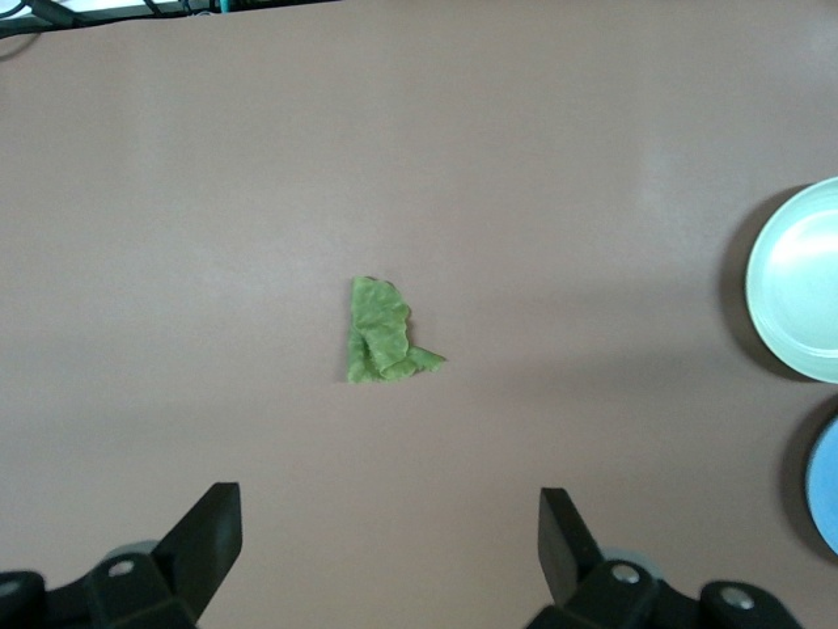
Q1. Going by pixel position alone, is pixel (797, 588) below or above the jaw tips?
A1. Below

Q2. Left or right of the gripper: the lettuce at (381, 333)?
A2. Left

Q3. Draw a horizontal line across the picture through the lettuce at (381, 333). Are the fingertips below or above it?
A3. Below

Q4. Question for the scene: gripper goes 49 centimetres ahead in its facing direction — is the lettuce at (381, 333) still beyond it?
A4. No

